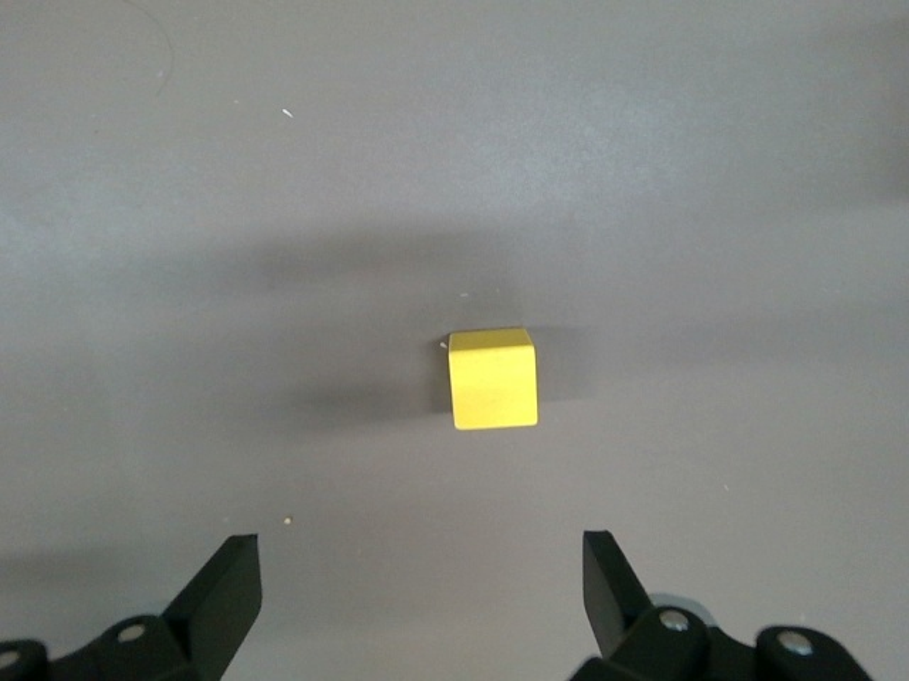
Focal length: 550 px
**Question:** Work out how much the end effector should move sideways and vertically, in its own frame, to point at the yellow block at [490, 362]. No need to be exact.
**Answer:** You'd move 3cm to the right and 3cm up.

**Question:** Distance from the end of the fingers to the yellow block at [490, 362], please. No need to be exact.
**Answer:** About 17cm straight-line.

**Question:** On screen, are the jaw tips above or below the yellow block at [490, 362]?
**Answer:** In the camera image, the jaw tips are below the yellow block at [490, 362].

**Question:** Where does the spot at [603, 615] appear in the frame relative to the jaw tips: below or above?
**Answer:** The spot at [603, 615] appears below the jaw tips in the frame.

